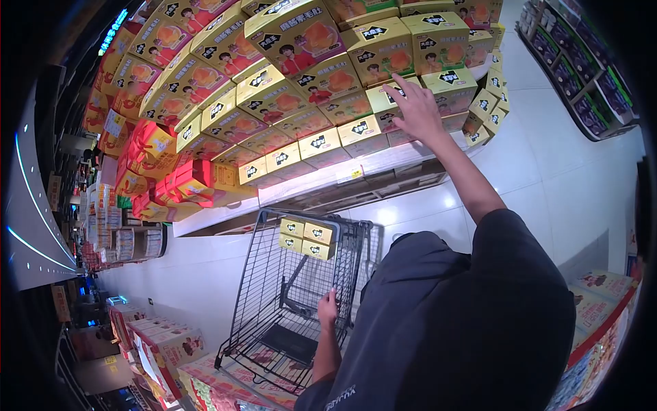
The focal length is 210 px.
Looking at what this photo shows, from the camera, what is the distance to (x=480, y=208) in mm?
329

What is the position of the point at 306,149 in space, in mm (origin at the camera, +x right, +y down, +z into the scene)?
(-72, -178, 605)

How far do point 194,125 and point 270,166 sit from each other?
280mm

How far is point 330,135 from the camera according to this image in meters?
0.58

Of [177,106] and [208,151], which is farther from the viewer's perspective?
[208,151]

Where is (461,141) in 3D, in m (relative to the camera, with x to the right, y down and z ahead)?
(0.427, -0.218, 0.562)

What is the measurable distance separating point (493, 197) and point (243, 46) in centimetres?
56.5

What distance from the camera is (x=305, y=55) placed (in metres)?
0.29

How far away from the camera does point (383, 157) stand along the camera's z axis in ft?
2.17

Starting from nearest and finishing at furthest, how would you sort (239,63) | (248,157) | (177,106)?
(239,63), (177,106), (248,157)

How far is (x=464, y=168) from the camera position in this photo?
0.34m

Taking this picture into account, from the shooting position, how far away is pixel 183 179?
0.54 metres

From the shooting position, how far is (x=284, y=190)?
30.45 inches

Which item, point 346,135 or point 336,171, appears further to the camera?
point 336,171

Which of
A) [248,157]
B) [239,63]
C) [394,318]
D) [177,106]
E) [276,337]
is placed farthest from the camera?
[276,337]

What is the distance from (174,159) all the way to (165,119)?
0.20 m

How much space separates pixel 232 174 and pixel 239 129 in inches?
9.94

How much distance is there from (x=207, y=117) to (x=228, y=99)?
0.08 m

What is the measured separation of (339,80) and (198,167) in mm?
481

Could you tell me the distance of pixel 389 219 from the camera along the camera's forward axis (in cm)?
149.4

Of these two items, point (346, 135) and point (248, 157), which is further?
point (248, 157)

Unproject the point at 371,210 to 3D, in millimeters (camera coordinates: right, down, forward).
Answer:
(281, 11, 1447)

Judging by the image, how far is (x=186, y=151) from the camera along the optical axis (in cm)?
47.5
